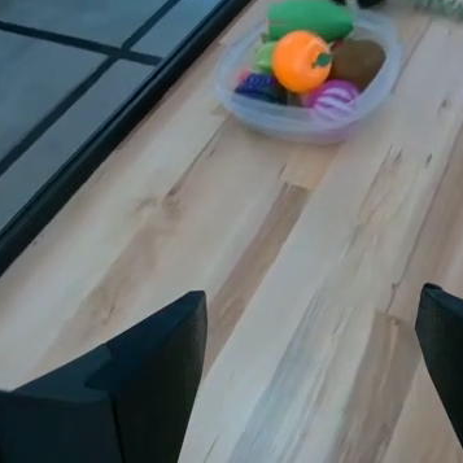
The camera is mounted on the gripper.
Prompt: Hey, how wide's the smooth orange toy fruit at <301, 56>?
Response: It measures about 0.053 metres.

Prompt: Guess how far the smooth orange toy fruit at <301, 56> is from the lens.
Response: I'd say 0.375 metres.

